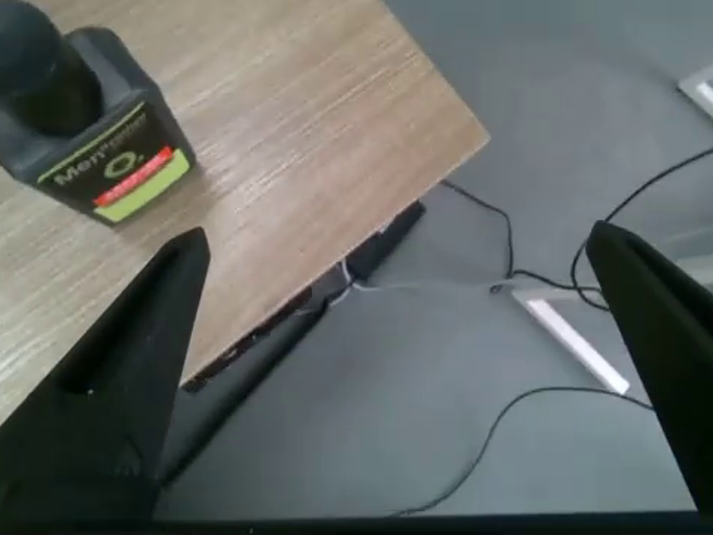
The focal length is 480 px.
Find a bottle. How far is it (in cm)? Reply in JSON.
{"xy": [67, 116], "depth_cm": 16.1}
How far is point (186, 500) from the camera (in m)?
0.897
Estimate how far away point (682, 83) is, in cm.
124.5
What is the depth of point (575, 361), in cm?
106.9
